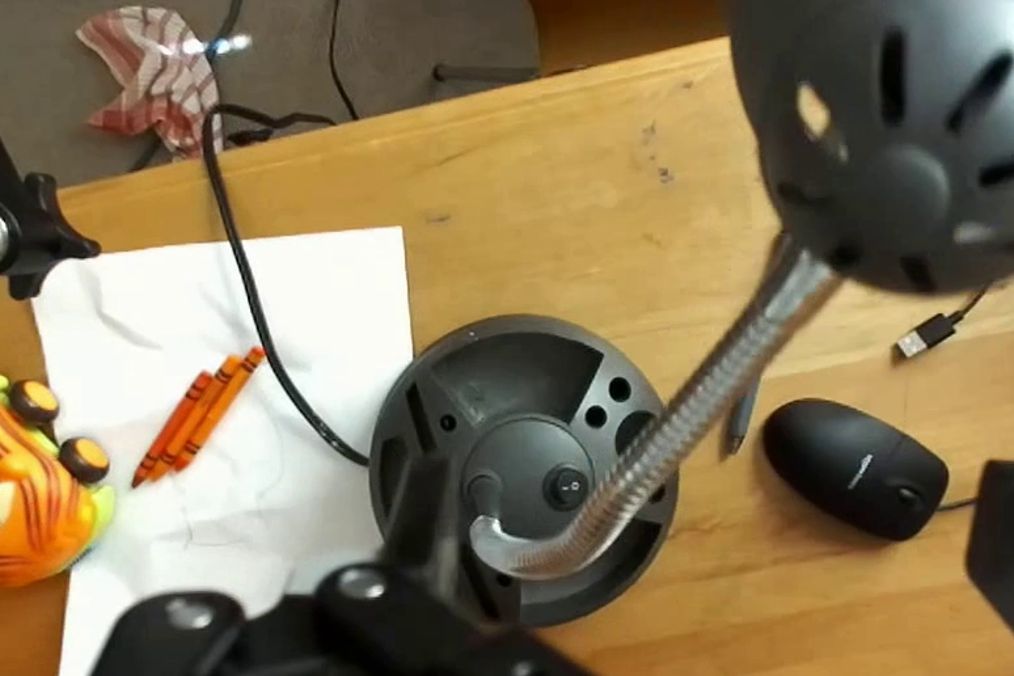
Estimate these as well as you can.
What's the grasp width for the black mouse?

About 60 millimetres.

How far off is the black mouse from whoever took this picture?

About 527 millimetres.

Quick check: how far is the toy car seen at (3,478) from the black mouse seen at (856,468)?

About 458 millimetres.

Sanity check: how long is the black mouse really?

About 106 millimetres.

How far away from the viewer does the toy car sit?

About 510 millimetres.

